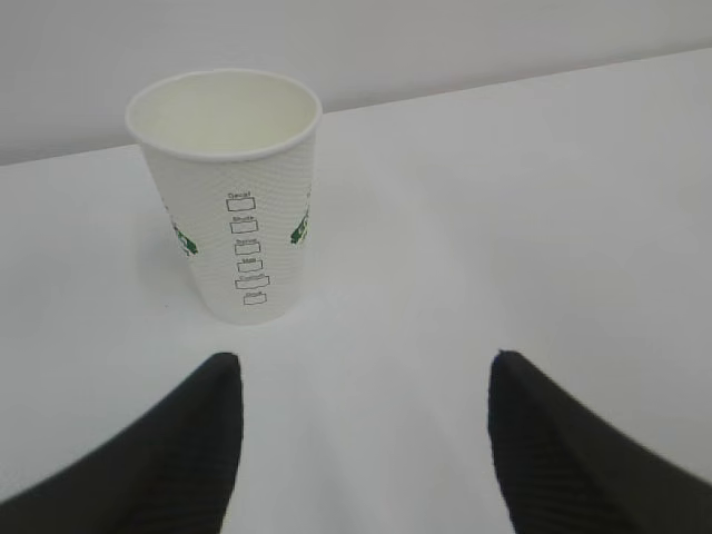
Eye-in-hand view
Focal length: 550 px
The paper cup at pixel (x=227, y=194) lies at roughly 0.235 meters from the camera.
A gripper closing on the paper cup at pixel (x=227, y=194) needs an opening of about 0.075 meters.
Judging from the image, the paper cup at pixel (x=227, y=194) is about 0.122 meters long.
